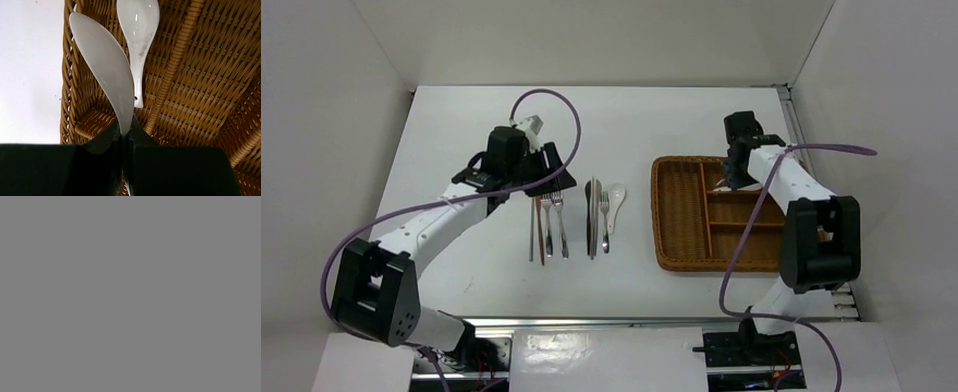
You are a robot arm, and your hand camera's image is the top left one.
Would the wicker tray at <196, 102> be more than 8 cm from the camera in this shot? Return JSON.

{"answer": true}

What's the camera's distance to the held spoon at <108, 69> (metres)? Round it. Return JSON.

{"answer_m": 0.09}

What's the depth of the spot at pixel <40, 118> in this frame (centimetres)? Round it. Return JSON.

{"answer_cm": 31}

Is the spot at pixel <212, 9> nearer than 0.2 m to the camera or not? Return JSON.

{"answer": true}

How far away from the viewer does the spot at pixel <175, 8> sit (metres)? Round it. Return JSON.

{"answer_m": 0.16}

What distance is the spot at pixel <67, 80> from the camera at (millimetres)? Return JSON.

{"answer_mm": 170}

